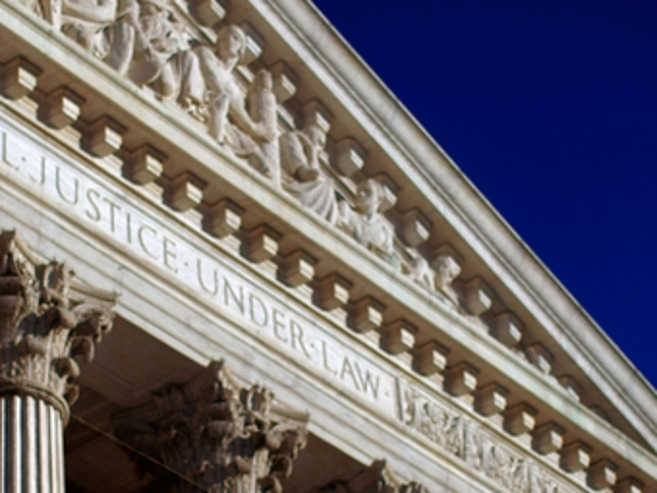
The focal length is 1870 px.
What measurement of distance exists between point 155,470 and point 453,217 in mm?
7135

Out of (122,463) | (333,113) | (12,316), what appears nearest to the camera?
(12,316)

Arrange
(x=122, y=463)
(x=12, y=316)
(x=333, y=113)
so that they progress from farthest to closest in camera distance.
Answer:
(x=333, y=113) > (x=122, y=463) > (x=12, y=316)

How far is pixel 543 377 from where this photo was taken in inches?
965

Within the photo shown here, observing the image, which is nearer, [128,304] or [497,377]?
[128,304]

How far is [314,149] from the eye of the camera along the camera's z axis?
73.9 feet

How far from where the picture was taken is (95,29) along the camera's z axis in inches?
770

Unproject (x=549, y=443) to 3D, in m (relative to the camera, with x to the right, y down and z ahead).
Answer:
(2.92, 2.60, 24.66)

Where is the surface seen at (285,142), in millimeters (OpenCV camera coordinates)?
(-519, -1244, 22290)

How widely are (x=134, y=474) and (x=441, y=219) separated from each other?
643cm

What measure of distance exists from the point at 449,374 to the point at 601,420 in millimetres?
3603

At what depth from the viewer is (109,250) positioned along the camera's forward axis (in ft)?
58.8

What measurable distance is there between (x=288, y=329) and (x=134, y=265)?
2.71 metres

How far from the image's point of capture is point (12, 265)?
54.0 feet

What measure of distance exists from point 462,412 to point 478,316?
6.77 feet

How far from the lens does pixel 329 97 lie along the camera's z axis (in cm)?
2314

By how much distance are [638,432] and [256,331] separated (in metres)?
8.99

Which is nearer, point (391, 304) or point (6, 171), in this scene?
point (6, 171)

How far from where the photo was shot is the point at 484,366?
76.3ft

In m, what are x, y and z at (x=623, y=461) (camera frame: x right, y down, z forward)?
(4.08, 2.97, 25.86)

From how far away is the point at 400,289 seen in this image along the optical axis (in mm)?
22151

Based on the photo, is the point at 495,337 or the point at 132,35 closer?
the point at 132,35

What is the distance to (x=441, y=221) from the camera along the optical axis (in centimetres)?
2419
